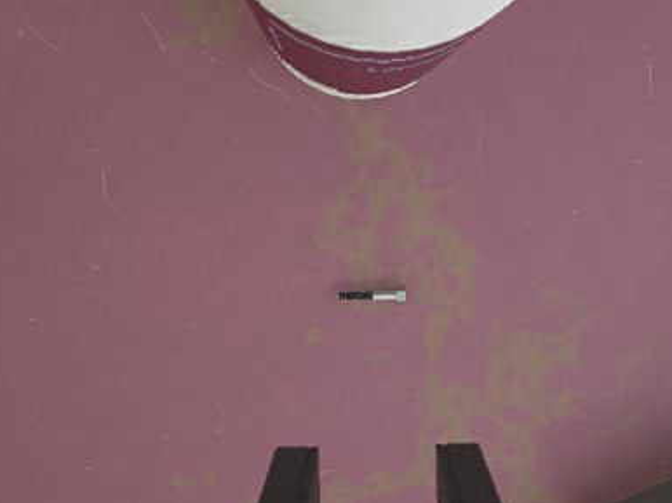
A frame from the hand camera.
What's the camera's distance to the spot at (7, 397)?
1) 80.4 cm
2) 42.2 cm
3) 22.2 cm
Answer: 3)
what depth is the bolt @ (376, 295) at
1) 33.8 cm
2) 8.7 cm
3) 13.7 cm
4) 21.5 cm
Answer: 4)
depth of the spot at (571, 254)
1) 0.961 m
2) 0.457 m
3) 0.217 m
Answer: 3)
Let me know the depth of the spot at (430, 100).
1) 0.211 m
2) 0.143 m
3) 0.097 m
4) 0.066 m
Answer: 1)
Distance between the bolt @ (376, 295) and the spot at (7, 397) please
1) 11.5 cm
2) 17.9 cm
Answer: 1)
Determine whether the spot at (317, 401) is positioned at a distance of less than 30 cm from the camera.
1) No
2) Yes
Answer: 2)
